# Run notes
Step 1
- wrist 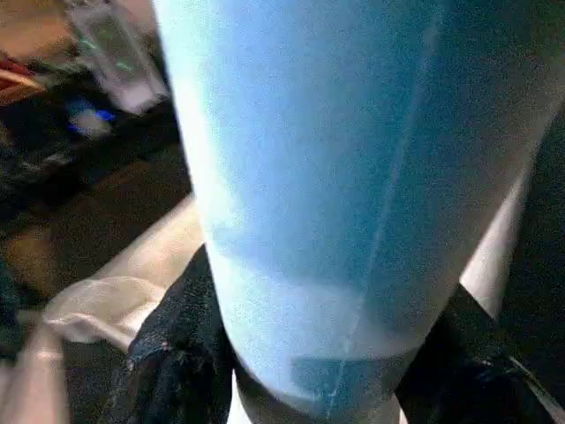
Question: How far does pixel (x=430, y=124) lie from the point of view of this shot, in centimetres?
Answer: 3.5

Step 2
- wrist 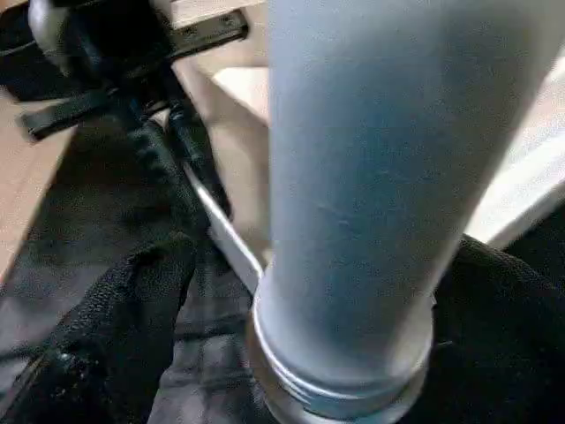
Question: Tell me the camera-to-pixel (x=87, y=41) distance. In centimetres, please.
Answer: 15.5

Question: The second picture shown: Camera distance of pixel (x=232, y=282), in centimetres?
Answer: 19.3

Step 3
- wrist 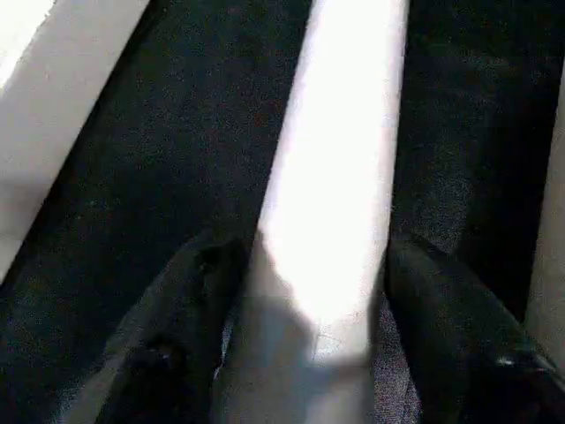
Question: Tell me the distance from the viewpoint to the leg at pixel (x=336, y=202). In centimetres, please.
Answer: 9.9

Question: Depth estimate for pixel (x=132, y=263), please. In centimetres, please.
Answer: 15.5

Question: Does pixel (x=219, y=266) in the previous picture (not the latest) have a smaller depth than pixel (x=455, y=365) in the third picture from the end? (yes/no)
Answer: no

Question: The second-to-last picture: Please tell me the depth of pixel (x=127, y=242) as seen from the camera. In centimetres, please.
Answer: 20.7

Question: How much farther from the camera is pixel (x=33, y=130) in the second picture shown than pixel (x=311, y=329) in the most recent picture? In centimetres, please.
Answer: 7.7

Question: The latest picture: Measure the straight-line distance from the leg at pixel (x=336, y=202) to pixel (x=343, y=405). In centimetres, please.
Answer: 5.1

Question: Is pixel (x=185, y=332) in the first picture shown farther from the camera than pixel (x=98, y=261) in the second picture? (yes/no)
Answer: no

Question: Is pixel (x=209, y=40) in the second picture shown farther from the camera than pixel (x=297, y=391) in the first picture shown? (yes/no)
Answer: yes

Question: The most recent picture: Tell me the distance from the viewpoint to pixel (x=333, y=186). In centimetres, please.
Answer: 10.1

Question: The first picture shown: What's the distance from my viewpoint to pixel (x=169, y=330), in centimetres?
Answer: 6.6

